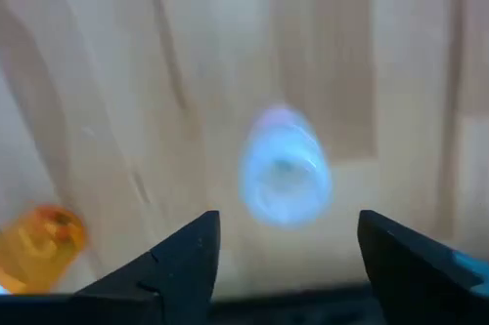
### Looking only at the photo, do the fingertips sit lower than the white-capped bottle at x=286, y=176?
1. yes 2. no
1

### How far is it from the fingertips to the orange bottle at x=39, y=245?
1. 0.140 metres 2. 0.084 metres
1

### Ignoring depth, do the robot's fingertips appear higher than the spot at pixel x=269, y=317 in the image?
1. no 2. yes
2

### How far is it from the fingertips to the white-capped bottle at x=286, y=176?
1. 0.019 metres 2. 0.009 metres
1

